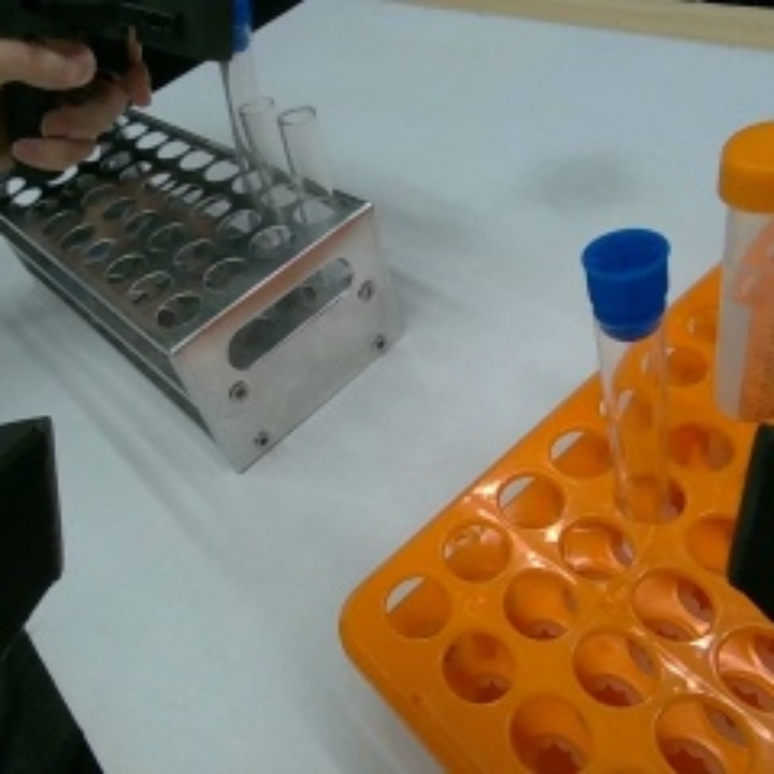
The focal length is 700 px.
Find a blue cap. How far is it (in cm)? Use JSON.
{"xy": [627, 253], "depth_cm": 14.3}
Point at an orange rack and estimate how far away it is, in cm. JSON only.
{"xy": [556, 636], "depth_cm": 18.3}
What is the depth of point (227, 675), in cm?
24.1
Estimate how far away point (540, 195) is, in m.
0.376
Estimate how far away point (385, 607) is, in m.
0.191
